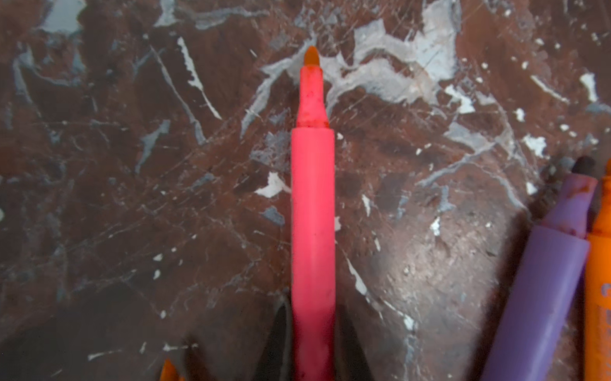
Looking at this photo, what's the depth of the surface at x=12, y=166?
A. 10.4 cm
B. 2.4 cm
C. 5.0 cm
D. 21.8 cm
A
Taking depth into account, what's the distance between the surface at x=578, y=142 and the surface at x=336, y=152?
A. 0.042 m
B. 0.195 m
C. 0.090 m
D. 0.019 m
C
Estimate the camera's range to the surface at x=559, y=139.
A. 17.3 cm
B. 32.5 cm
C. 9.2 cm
C
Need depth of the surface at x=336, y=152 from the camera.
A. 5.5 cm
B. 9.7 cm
B
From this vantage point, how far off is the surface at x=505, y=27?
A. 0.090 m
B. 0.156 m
A
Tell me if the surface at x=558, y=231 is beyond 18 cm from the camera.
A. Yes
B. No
B
